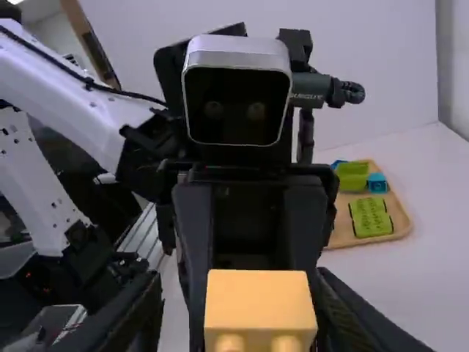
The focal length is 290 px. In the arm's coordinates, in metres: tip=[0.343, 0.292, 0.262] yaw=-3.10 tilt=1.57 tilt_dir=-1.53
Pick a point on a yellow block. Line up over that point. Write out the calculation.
Yellow block: pixel (259, 311)
Where the gripper would land: below the image
Gap right in the image ~ 0.007 m
Gap up in the image ~ -0.015 m (as if seen from straight overhead; perspective puts the point's pixel above the landing spot)
Image right, in the arm's axes = (cos(yaw), sin(yaw)) = (cos(-3.10), sin(-3.10)) = (-0.999, -0.042)
Image up, in the arm's axes = (-sin(yaw), cos(yaw)) = (0.042, -0.999)
Move = gap right * image right + gap up * image up = 0.007 * (-0.999, -0.042) + (-0.015) * (0.042, -0.999) = (-0.008, 0.015) m
New position = tip + move = (0.343, 0.292) + (-0.008, 0.015) = (0.335, 0.307) m
Distance to move = sqrt((-0.008)**2 + 0.015**2) = 0.017 m
Lined up to begin with (within 0.02 m)? 0.017 < 0.02, so yes
